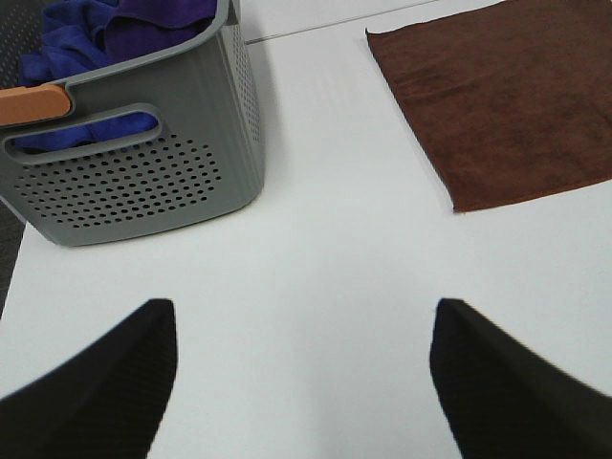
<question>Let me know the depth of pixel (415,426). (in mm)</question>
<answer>333 millimeters</answer>
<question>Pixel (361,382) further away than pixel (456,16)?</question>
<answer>no</answer>
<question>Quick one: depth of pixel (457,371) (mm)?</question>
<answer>104 millimeters</answer>
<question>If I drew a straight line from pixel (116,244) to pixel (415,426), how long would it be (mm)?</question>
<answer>332 millimeters</answer>
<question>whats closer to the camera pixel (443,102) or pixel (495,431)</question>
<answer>pixel (495,431)</answer>
